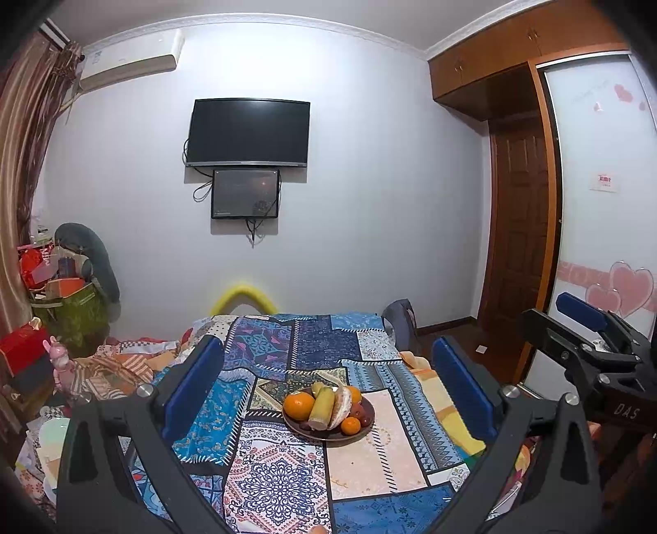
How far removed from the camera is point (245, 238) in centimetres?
146.2

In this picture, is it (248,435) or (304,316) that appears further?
(304,316)

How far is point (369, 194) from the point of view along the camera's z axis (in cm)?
164.9

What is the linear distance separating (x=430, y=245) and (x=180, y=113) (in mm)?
2046

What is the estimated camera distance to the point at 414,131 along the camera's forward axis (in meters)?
1.667

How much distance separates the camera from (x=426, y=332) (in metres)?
2.062

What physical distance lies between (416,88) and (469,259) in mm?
1589

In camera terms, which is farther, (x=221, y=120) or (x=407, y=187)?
(x=407, y=187)

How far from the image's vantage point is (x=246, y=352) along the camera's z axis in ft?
2.101

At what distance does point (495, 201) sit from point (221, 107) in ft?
7.525

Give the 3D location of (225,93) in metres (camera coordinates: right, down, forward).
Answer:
(-0.657, -1.087, 1.225)

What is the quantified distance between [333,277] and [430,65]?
2.032 meters

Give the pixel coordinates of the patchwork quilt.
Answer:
(279,481)

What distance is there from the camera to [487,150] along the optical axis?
1875 millimetres

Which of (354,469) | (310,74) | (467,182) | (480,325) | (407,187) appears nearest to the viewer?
(354,469)

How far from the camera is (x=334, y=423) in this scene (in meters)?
0.406

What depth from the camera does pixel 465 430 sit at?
0.396 m

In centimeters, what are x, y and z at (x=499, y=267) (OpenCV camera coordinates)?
(152.8, 2.4, 189.5)
